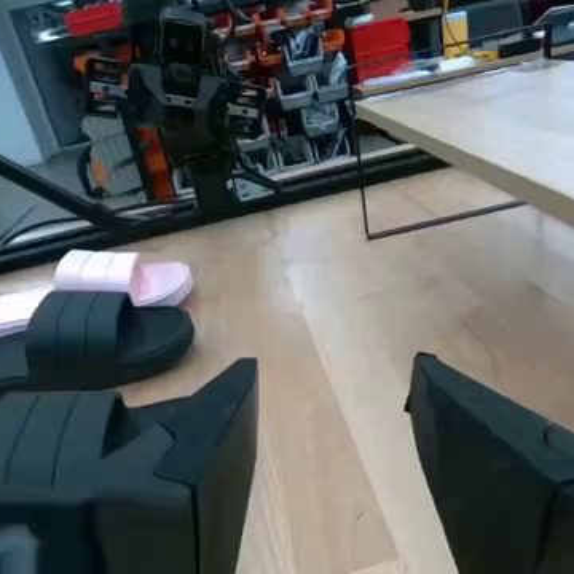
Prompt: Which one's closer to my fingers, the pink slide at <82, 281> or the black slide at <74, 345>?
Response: the black slide

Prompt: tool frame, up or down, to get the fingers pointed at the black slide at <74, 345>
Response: down

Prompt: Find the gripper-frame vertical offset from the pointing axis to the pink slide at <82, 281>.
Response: 0.106 m down

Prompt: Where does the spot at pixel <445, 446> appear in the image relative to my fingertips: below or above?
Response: below

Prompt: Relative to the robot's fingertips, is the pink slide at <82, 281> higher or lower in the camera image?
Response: higher

